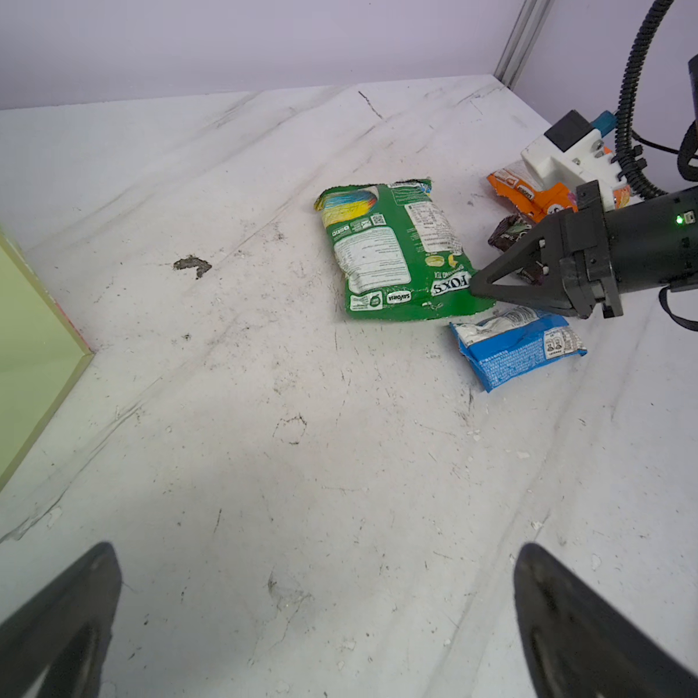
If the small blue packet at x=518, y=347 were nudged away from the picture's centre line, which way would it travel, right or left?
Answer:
Right
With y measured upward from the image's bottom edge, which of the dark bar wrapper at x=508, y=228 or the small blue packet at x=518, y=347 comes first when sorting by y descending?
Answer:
The dark bar wrapper
